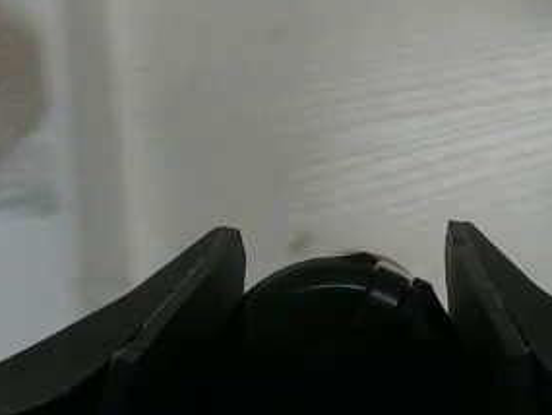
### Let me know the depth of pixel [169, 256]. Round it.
Around 0.28 m

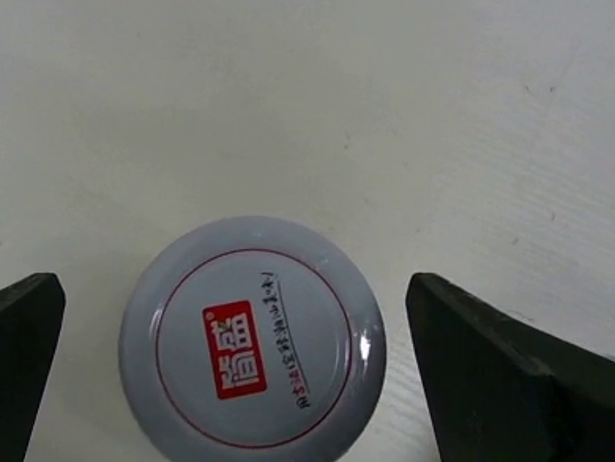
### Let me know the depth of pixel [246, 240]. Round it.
Around 0.14 m

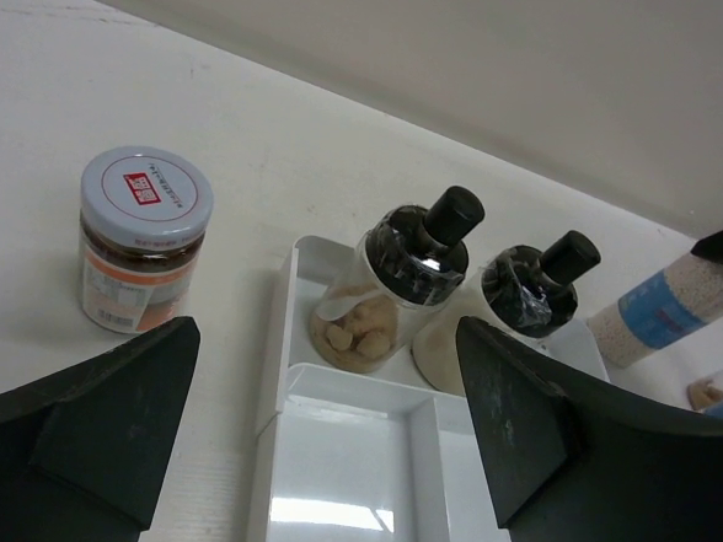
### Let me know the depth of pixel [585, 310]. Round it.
Around 0.51 m

